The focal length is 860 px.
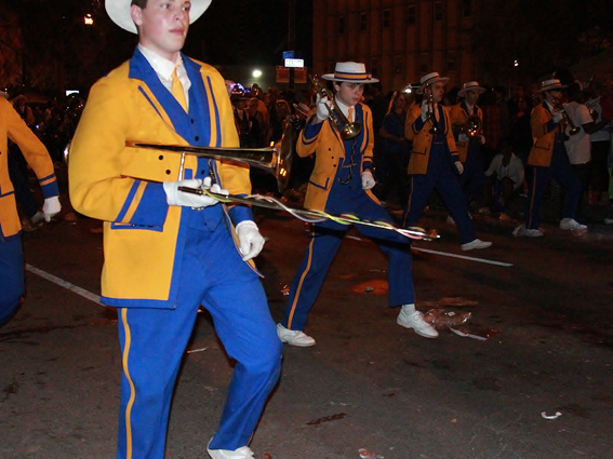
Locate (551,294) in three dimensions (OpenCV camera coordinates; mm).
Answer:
(2400, 634, 8433)

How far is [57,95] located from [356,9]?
74.1ft

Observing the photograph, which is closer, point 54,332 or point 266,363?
point 266,363

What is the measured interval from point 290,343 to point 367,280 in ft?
8.67

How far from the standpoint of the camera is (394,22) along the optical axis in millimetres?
54568

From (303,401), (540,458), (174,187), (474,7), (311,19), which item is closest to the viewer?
(174,187)

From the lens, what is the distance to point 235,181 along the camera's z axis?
3.71 meters

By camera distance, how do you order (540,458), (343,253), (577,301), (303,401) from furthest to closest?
(343,253) → (577,301) → (303,401) → (540,458)

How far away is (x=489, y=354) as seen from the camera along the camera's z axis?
6.36 m

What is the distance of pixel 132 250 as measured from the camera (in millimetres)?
3400

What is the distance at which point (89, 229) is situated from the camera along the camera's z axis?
1303cm

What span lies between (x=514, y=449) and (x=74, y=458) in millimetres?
2309

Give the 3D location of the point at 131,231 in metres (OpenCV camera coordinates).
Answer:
(-0.70, 0.01, 3.41)

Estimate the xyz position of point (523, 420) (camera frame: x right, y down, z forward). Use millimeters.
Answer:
(1260, 1110, 5002)

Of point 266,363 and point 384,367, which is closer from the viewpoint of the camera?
point 266,363

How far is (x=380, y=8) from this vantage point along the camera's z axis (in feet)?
183

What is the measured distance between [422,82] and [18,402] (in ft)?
22.0

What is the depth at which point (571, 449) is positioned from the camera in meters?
4.59

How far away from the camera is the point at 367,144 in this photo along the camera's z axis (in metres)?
6.51

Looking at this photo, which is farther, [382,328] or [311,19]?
[311,19]

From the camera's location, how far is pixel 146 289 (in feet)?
11.1

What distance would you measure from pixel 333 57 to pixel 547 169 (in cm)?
4878

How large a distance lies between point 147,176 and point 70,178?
0.99 ft
